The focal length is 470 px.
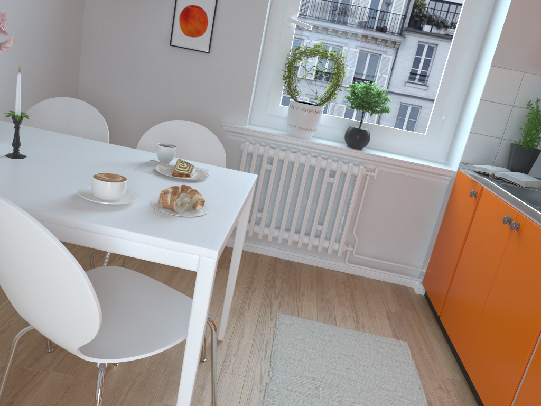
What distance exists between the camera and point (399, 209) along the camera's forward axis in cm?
293

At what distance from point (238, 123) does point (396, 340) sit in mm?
1536

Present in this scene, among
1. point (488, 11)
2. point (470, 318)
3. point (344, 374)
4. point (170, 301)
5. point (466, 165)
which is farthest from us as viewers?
point (488, 11)

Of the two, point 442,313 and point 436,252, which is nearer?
point 442,313

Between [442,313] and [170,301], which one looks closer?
[170,301]

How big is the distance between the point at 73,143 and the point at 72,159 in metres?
0.24

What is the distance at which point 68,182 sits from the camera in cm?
138

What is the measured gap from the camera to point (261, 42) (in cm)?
278

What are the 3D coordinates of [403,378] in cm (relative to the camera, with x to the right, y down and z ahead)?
(65, 80, 206)

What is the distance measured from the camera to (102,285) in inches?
57.4

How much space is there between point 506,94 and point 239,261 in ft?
5.93

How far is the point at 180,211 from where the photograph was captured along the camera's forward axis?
4.26ft

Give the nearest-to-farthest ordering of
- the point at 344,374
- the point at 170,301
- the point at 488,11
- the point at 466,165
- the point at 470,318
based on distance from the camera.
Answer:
the point at 170,301 < the point at 344,374 < the point at 470,318 < the point at 466,165 < the point at 488,11

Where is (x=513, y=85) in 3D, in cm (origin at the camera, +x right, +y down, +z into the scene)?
(142, -62, 259)

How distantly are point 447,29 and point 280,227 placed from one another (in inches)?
60.7

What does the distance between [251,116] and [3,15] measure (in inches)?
69.7

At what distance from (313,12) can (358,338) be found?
1.90 meters

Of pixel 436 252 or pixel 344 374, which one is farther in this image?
pixel 436 252

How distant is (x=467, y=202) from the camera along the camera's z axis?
97.9 inches

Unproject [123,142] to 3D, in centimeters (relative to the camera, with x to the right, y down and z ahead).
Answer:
(-86, -35, 303)

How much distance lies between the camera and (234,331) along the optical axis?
217 cm

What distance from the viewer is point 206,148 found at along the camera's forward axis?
89.0 inches

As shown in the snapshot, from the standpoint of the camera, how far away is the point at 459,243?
2.48 meters
